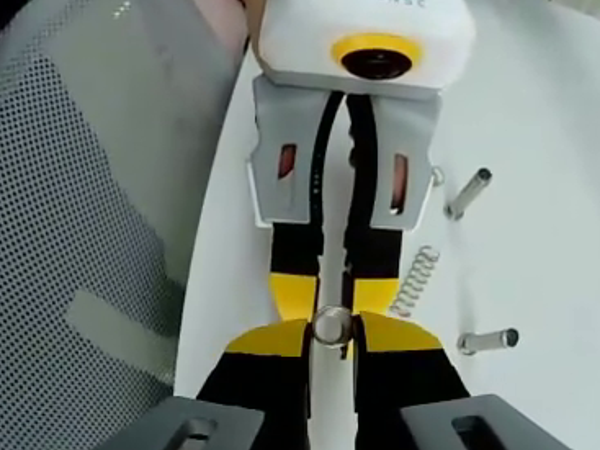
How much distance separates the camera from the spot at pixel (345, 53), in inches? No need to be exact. 4
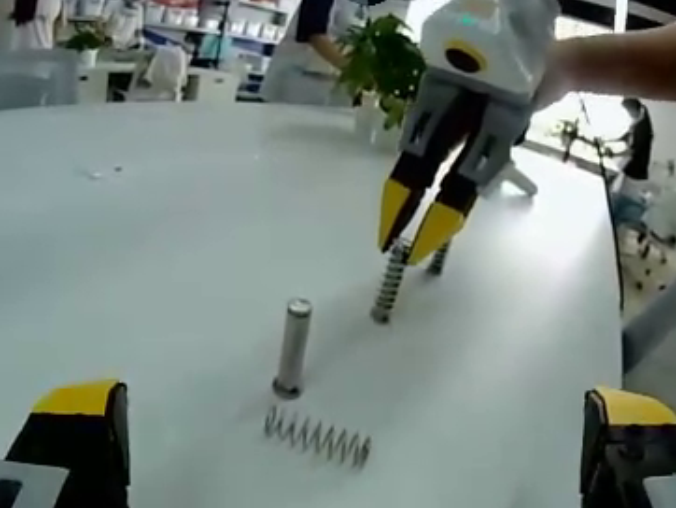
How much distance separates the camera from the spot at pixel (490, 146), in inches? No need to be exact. 9
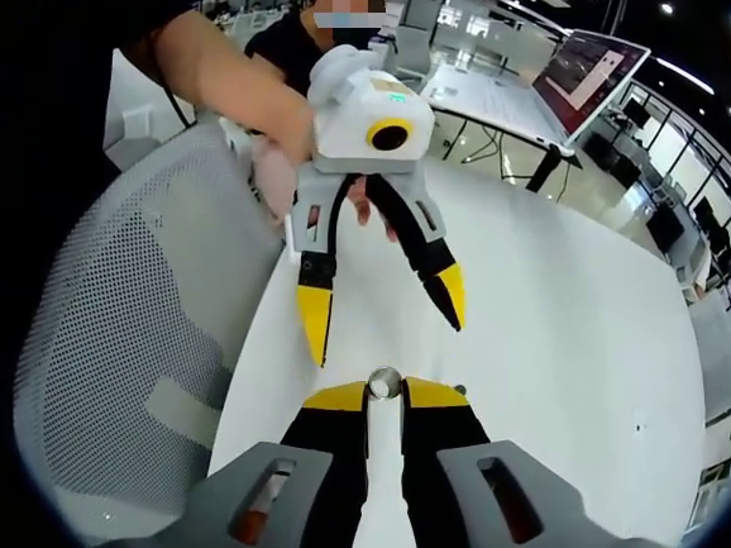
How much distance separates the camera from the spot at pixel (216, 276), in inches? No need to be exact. 9
